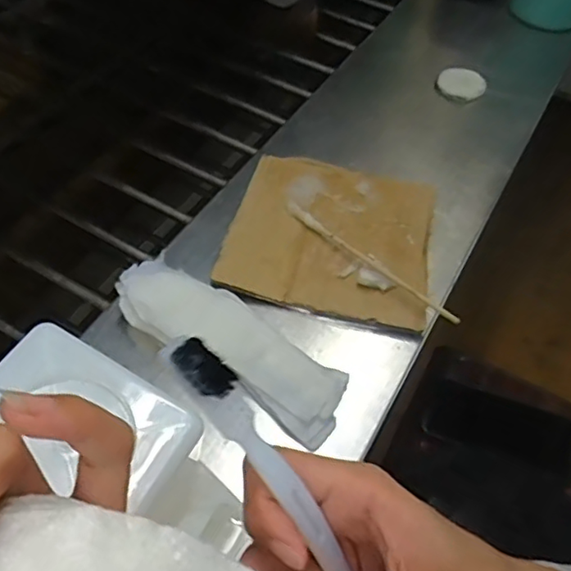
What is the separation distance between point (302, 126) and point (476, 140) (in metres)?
0.189

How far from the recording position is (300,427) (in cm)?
42.0

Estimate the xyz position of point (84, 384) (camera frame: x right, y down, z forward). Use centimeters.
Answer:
(-10.4, 5.1, 30.1)

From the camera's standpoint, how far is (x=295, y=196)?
0.556 m

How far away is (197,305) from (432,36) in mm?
623

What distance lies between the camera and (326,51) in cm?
81.1

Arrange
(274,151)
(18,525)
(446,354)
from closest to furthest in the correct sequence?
(18,525), (274,151), (446,354)

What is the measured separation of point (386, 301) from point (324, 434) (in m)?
0.127

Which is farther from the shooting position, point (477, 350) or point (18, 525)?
point (477, 350)

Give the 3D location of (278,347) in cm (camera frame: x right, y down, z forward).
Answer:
(-0.5, 4.7, 44.1)

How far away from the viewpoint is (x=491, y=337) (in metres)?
1.426

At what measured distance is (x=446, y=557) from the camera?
0.209m

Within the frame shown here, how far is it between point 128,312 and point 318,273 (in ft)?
0.541

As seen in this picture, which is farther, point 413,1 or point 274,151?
point 413,1

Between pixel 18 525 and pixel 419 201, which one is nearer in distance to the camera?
pixel 18 525

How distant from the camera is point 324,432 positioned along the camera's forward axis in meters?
0.422

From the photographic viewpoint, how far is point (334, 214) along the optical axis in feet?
1.801

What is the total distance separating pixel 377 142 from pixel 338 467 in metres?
0.474

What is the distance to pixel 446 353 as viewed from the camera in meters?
0.721

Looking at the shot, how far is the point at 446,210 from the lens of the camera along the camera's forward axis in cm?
56.8

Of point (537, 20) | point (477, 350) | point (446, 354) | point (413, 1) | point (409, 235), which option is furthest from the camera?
point (477, 350)

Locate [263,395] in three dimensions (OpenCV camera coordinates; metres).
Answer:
(-0.016, 0.080, 0.427)

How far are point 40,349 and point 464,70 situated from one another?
58.7cm
